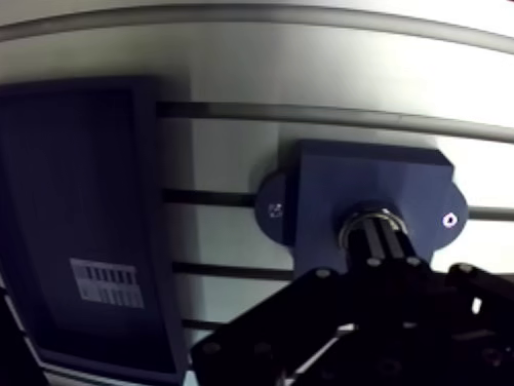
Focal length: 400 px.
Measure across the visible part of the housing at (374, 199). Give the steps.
Actual size ≈ 11.2 cm
Endpoints: (255, 213), (459, 190)
Apparent size = √((459 − 255)² + (213 − 190)²) = 205 px
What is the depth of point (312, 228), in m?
0.194
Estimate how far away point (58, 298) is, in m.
0.242
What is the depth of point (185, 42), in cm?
17.7
